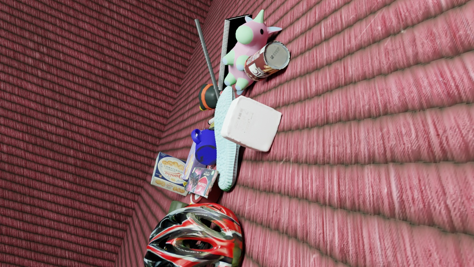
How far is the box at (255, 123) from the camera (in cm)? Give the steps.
Opposite edges: (226, 113), (276, 133)
Physical span ≈ 12.1 cm
Apparent span = √((276 − 226)² + (133 − 113)²) = 54 px
Focal length ≈ 340 px
Distance from the camera = focal length × physical span / apparent span = 340 × 12.1 / 54 = 76.2 cm
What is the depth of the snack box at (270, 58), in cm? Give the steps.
Opposite edges: (248, 76), (286, 47)
Physical span ≈ 12.1 cm
Apparent span = √((286 − 248)² + (76 − 47)²) = 48 px
Distance from the camera = focal length × physical span / apparent span = 340 × 12.1 / 48 = 85.7 cm
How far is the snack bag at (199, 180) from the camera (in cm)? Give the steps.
Opposite edges: (207, 168), (195, 194)
Physical span ≈ 7.6 cm
Apparent span = √((207 − 195)² + (194 − 168)²) = 29 px
Distance from the camera = focal length × physical span / apparent span = 340 × 7.6 / 29 = 89.1 cm
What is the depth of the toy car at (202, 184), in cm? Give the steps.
Opposite edges: (204, 168), (194, 193)
Physical span ≈ 8.4 cm
Apparent span = √((204 − 194)² + (193 − 168)²) = 27 px
Distance from the camera = focal length × physical span / apparent span = 340 × 8.4 / 27 = 105.8 cm
